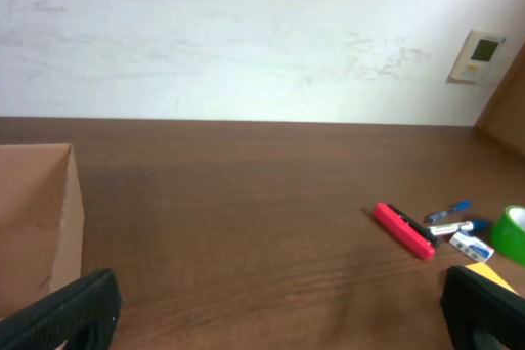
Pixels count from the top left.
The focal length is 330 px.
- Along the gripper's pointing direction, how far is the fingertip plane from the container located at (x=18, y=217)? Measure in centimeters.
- Estimated 21.1 centimeters.
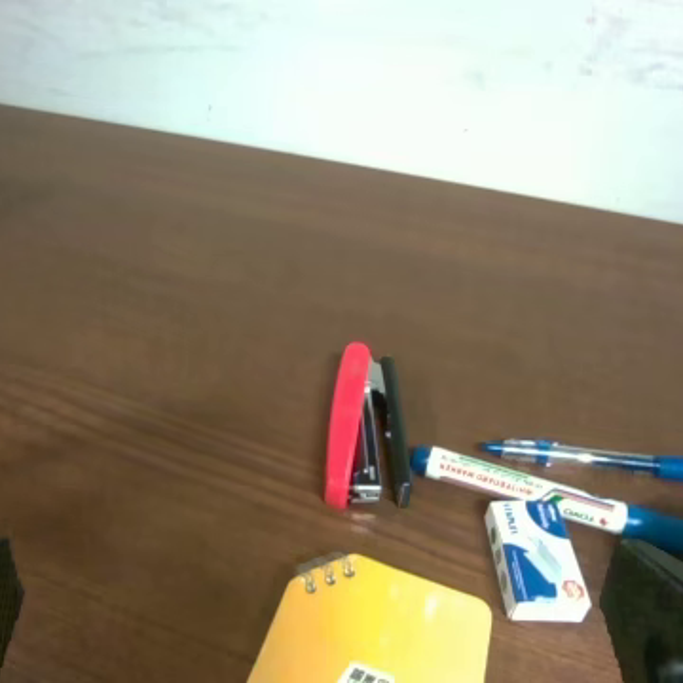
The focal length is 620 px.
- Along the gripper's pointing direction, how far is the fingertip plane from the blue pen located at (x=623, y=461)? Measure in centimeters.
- Estimated 19.1 centimeters.
